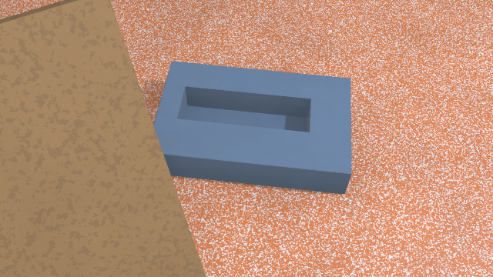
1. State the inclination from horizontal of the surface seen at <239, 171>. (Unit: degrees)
90°
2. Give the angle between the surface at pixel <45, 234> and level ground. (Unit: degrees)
61°
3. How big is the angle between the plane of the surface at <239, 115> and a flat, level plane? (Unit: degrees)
2°
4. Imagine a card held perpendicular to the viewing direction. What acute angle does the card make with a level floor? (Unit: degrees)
36°
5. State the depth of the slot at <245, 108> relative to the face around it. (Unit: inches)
1 inch
